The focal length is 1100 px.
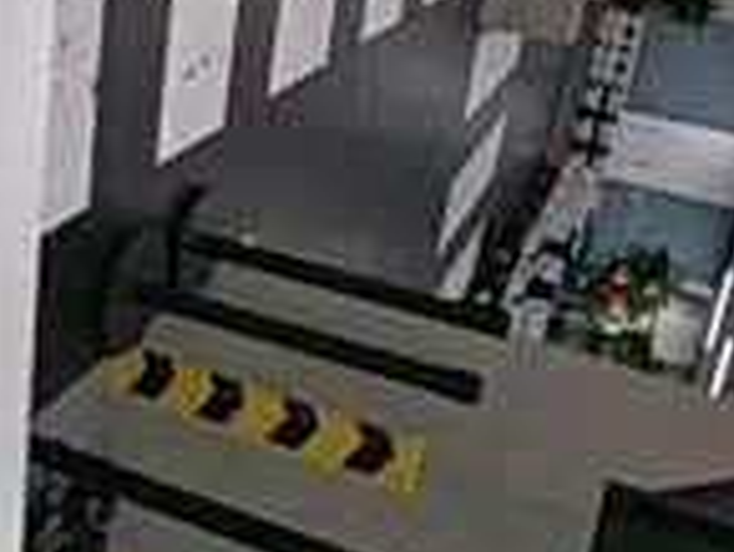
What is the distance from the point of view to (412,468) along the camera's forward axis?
262.0 cm

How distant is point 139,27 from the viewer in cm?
239.3

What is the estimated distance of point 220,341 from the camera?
2.86 meters

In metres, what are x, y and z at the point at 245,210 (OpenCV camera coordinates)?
(-0.387, -0.208, 3.420)

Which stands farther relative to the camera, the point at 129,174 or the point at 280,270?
the point at 280,270

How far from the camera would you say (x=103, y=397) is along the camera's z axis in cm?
276.0

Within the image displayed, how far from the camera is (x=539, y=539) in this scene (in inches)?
101.23

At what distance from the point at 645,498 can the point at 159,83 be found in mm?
1452

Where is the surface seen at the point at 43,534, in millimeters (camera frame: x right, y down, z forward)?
(-758, 600, 2556)

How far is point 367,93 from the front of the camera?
14.545 feet

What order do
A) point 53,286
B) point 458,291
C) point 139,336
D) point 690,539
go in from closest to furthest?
point 690,539, point 53,286, point 139,336, point 458,291

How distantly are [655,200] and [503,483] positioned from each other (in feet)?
44.81

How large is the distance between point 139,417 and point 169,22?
988mm

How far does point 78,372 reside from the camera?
260.2 cm

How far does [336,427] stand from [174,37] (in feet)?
3.29

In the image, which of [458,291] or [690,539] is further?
[458,291]

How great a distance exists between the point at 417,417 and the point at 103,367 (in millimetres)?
786

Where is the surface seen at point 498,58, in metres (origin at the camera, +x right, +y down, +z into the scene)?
(0.896, -1.523, 7.683)

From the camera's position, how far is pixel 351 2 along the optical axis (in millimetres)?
3896

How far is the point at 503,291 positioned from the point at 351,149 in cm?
543.7

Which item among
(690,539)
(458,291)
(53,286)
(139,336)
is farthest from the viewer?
(458,291)

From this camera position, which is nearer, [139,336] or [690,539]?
[690,539]

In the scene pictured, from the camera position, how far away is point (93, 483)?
1.86 metres
